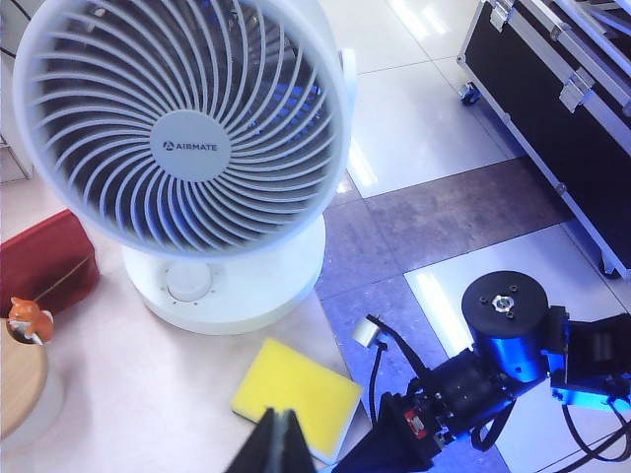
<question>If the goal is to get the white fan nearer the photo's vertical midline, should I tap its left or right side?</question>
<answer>Left</answer>
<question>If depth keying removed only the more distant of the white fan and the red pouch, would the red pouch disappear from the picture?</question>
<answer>Yes</answer>
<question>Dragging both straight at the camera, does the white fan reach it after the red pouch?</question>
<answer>No</answer>
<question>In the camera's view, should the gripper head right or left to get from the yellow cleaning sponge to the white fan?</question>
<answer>Left</answer>
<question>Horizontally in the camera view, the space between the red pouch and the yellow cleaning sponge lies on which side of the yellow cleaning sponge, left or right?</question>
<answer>Left</answer>
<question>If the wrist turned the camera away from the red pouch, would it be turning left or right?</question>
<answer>Right</answer>
